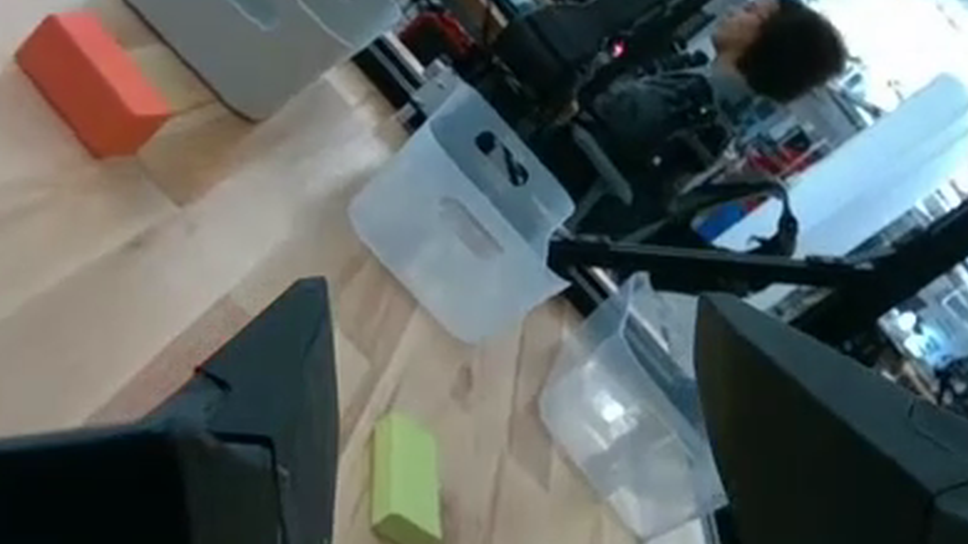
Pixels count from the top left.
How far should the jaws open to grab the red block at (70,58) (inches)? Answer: approximately 1.6 inches
